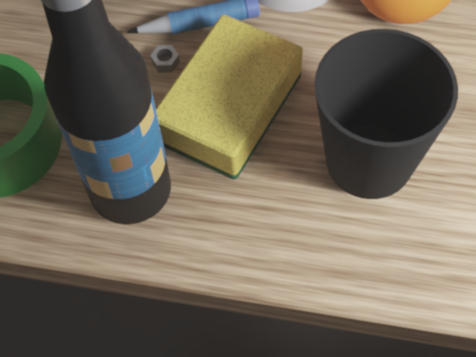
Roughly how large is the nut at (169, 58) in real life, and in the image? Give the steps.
Real size ~ 2.1 cm
Edge pixels: (151, 59), (179, 58)
Size in pixels = sqrt((179 - 151)**2 + (59 - 58)**2) = 28 px
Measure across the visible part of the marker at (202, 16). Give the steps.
Real size ~ 10.6 cm
Edge pixels: (127, 32), (258, 5)
Size in pixels = sqrt((258 - 127)**2 + (32 - 5)**2) = 134 px
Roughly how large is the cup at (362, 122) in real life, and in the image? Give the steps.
Real size ~ 11.4 cm
Edge pixels: (329, 172), (420, 37)
Size in pixels = sqrt((420 - 329)**2 + (172 - 37)**2) = 163 px
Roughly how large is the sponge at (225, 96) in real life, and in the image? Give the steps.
Real size ~ 11.2 cm
Edge pixels: (187, 158), (266, 31)
Size in pixels = sqrt((266 - 187)**2 + (158 - 31)**2) = 150 px
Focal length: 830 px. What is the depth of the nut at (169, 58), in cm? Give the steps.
Depth = focal length * real size / size in pixels = 830 * 2.1 / 28 = 62.2 cm
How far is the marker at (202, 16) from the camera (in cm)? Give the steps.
Depth = focal length * real size / size in pixels = 830 * 10.6 / 134 = 65.7 cm
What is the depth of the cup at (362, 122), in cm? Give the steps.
Depth = focal length * real size / size in pixels = 830 * 11.4 / 163 = 58.0 cm
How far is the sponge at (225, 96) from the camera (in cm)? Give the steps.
Depth = focal length * real size / size in pixels = 830 * 11.2 / 150 = 62.0 cm
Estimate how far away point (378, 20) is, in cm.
66.9
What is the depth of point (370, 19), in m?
0.67
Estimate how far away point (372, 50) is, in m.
0.56
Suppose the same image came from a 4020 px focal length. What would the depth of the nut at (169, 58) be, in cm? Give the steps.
Depth = focal length * real size / size in pixels = 4020 * 2.1 / 28 = 301.5 cm
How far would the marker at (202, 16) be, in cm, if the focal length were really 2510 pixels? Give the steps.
Depth = focal length * real size / size in pixels = 2510 * 10.6 / 134 = 198.6 cm
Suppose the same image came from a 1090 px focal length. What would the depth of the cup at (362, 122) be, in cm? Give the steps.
Depth = focal length * real size / size in pixels = 1090 * 11.4 / 163 = 76.2 cm
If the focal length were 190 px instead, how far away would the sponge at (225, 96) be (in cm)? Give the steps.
Depth = focal length * real size / size in pixels = 190 * 11.2 / 150 = 14.2 cm
